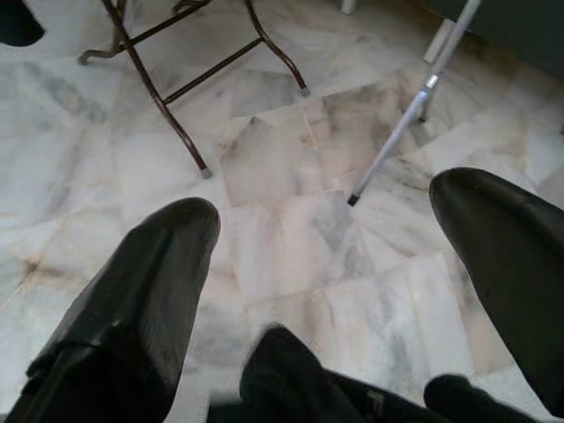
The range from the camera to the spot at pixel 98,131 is 104.1 centimetres.
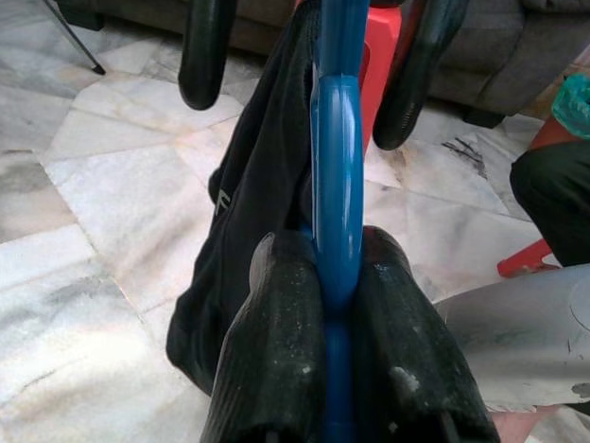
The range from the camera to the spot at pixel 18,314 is 76.3 centimetres.
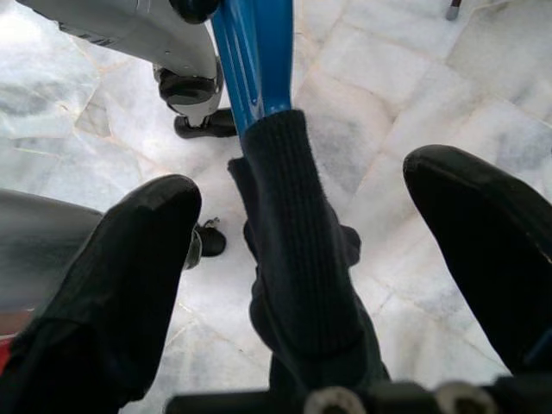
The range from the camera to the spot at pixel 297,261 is 6.6 centimetres.
